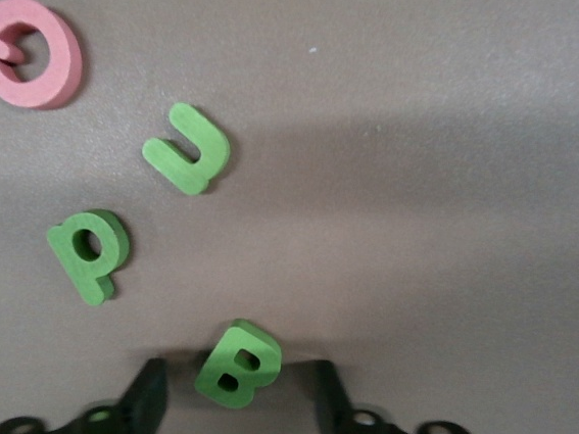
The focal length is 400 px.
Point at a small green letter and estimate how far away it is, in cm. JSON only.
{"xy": [89, 269], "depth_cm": 14.2}
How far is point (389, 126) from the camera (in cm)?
13.0
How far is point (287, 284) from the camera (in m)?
0.146
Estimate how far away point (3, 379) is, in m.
0.164
